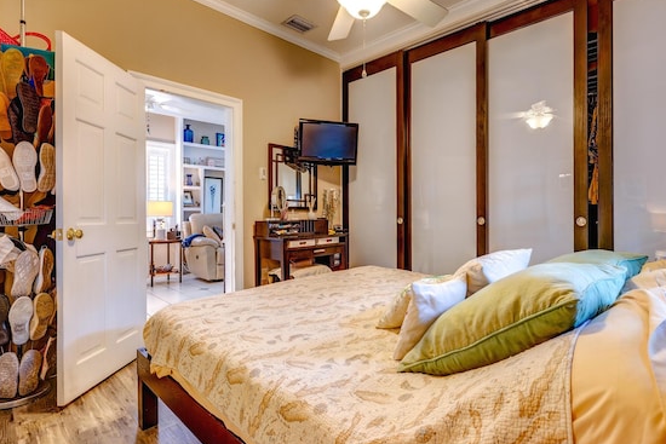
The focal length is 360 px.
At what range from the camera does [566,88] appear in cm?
280

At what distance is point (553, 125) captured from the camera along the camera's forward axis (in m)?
2.87

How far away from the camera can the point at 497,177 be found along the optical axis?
10.4 feet

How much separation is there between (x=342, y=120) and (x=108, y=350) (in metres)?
3.36

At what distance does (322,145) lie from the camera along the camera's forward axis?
13.4ft

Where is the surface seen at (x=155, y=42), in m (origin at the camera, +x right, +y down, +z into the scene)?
(-1.43, -1.45, 3.02)

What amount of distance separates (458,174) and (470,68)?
98cm

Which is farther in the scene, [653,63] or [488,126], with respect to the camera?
[488,126]

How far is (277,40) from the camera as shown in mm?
3869

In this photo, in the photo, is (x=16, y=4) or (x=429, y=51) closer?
(x=16, y=4)

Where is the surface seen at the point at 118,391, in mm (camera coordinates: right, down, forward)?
(-1353, 1073, 2308)

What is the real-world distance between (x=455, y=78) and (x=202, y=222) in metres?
4.63

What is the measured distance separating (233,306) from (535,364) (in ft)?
4.56

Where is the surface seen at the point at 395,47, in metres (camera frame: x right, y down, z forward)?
(0.67, -1.86, 3.89)

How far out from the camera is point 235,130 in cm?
354

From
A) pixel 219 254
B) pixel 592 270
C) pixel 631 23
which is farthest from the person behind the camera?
pixel 219 254

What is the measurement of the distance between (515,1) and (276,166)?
261cm

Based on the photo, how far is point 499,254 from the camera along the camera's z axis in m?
1.47

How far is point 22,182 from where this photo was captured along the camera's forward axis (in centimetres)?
212

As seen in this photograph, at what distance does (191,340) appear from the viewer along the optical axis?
4.60 ft

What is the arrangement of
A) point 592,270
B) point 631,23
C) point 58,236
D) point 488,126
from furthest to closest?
point 488,126
point 631,23
point 58,236
point 592,270

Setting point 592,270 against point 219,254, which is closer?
point 592,270

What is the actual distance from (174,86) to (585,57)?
3.27 m
